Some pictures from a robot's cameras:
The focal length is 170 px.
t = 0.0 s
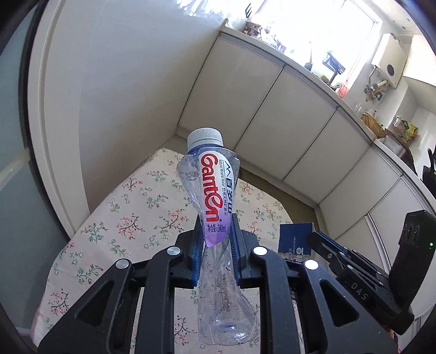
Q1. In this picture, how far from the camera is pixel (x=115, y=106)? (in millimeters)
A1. 356 millimeters

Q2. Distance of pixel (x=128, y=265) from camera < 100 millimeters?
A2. yes

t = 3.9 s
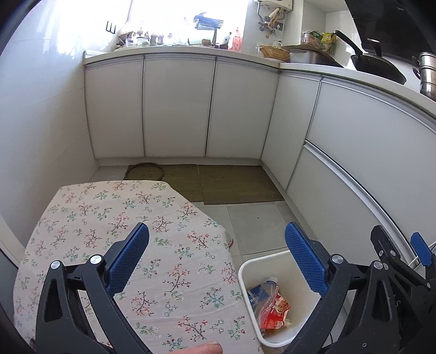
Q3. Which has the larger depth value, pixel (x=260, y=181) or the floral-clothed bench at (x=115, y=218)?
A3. pixel (x=260, y=181)

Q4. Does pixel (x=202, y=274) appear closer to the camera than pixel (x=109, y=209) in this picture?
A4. yes

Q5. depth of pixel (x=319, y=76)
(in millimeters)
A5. 539 millimeters

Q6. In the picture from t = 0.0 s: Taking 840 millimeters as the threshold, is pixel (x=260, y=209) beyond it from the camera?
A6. no

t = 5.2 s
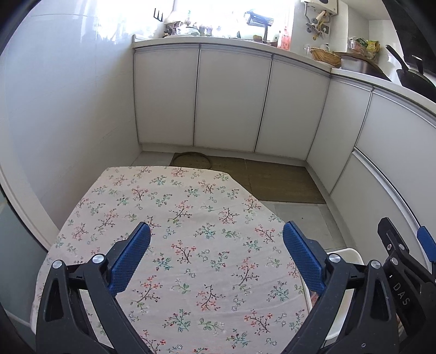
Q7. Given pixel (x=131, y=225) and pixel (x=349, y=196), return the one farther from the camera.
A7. pixel (x=349, y=196)

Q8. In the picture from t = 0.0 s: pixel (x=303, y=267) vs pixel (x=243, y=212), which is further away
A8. pixel (x=243, y=212)

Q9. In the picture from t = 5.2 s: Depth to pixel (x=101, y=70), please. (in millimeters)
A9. 493 millimeters

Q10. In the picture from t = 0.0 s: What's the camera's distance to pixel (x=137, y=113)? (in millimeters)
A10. 492 millimeters

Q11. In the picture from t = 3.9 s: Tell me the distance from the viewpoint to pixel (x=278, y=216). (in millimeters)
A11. 843 millimeters

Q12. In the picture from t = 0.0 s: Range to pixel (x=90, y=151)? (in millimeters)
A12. 343 millimeters

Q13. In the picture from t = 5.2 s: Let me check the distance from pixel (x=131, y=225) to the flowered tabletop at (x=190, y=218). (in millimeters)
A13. 151 millimeters

